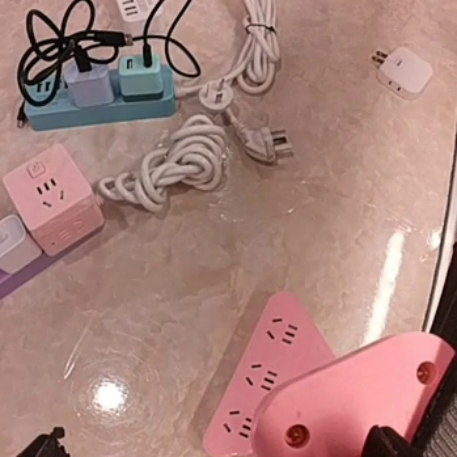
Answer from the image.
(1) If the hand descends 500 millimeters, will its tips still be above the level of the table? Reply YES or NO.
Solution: NO.
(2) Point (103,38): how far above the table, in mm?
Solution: 102 millimeters.
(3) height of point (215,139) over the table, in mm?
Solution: 32 millimeters.
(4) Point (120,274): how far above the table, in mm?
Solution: 0 millimeters.
